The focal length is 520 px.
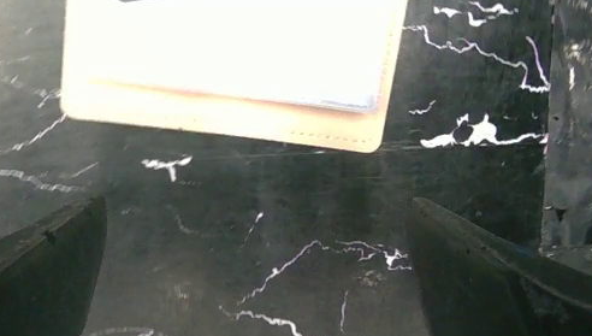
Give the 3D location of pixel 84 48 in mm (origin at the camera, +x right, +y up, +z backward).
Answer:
(-68, 39, -163)

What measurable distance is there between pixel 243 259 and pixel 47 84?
8.9cm

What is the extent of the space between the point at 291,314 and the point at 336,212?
4.2 cm

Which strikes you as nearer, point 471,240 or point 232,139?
point 471,240

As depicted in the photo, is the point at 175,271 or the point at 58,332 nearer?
the point at 58,332

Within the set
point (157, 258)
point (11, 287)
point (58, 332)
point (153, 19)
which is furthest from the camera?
point (157, 258)

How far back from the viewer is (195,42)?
0.165 metres

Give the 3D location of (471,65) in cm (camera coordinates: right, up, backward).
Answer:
(5.8, 3.4, -17.7)

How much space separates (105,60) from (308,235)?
9.1 centimetres

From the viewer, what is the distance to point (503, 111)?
0.182 m

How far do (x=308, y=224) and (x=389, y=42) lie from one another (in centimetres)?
6.8

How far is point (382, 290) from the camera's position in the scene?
194mm

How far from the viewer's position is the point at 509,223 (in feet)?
0.631

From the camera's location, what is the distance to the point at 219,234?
183 millimetres

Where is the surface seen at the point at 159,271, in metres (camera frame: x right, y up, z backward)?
(-0.049, -0.037, -0.184)

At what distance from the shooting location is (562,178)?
0.205 metres

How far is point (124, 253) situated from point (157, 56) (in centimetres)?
7.0

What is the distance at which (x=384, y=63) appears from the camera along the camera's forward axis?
174 mm

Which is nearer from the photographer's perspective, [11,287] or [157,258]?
[11,287]

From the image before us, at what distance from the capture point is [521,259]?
10.0cm

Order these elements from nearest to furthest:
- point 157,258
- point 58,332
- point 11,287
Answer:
1. point 11,287
2. point 58,332
3. point 157,258

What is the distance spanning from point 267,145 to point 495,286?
0.096 m

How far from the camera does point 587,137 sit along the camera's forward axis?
0.199 m
